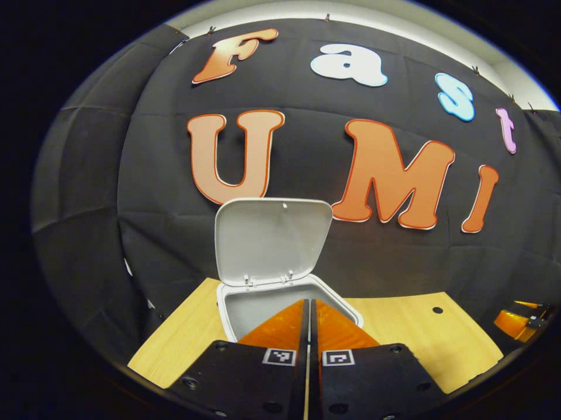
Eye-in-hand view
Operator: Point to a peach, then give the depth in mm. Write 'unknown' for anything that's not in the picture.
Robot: unknown
Operator: Locate the bin with one point. Write 'unknown' for anything that's not in the picture.
Robot: column 262, row 306
